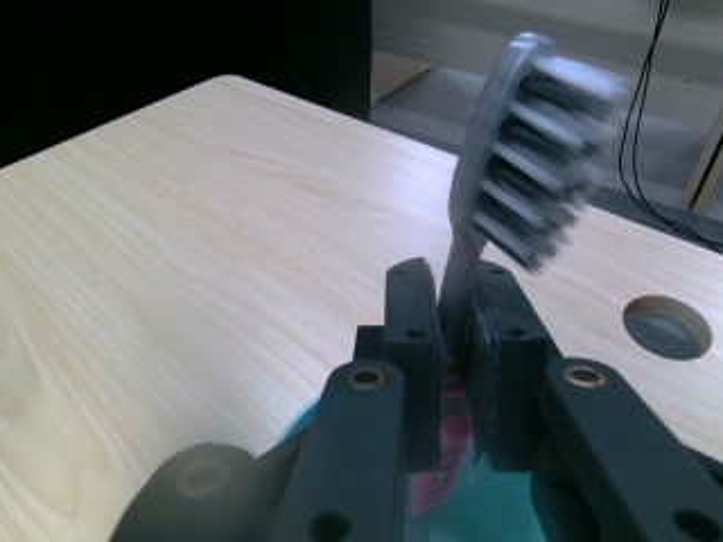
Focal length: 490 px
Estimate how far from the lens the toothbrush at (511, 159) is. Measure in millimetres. Roughly 75 mm.
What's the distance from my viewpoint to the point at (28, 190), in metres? The depth is 0.458 m.
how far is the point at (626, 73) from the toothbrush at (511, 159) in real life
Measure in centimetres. Around 139.6 cm.
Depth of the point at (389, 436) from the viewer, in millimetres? 60 mm.
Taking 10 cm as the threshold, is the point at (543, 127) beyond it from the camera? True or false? False
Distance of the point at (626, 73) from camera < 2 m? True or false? True
